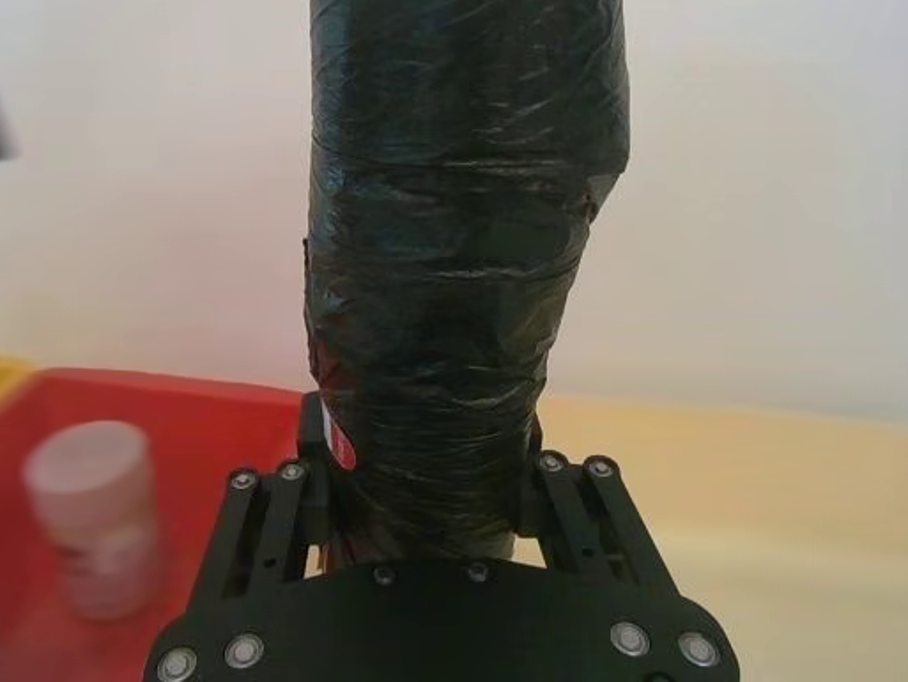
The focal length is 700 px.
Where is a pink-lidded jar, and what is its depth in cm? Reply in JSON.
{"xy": [91, 482], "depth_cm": 29.9}
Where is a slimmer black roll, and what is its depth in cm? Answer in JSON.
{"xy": [473, 75], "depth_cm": 9.2}
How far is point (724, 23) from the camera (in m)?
0.348
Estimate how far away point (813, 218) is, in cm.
37.0
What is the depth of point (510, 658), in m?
0.096
